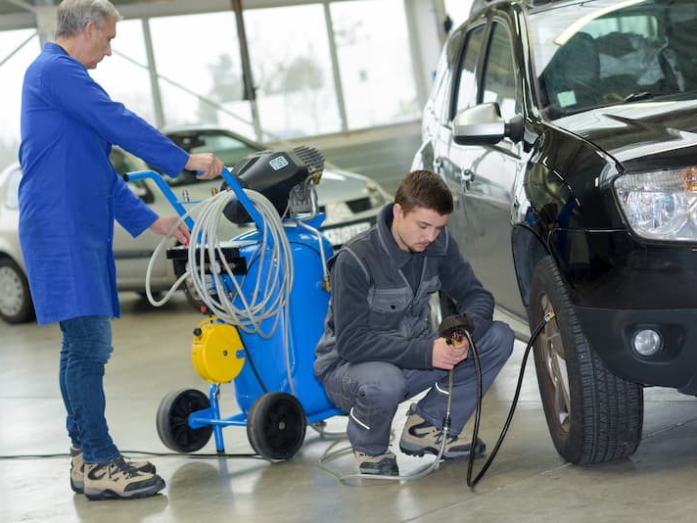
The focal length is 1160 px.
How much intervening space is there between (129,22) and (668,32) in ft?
38.5

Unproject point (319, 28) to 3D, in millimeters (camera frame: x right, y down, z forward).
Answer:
(-417, -3356, 16730)

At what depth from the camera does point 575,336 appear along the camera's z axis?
345 centimetres

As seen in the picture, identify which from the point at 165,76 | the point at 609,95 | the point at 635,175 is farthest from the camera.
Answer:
the point at 165,76

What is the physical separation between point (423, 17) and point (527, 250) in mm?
14071

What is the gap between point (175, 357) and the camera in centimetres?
732

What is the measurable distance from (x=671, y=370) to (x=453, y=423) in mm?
1018

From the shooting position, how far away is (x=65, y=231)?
3.99 meters

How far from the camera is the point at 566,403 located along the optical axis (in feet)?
12.2

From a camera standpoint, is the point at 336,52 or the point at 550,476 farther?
the point at 336,52

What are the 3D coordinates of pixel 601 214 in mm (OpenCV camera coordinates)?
(707, -130, 3249)

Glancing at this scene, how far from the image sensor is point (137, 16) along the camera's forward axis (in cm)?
1501

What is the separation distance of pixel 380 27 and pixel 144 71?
3.95m

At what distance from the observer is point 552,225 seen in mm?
3502

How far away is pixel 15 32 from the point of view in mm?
13919

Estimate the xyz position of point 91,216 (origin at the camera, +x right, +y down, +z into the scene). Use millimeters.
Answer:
(-905, -157, 4071)

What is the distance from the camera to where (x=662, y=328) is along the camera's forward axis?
320cm

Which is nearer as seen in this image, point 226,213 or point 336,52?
point 226,213

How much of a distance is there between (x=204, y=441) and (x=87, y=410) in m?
0.70

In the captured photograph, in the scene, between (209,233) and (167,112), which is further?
(167,112)

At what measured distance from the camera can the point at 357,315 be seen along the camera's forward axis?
383cm

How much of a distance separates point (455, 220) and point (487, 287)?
0.32 m

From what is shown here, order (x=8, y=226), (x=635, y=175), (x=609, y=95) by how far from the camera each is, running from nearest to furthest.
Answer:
(x=635, y=175)
(x=609, y=95)
(x=8, y=226)
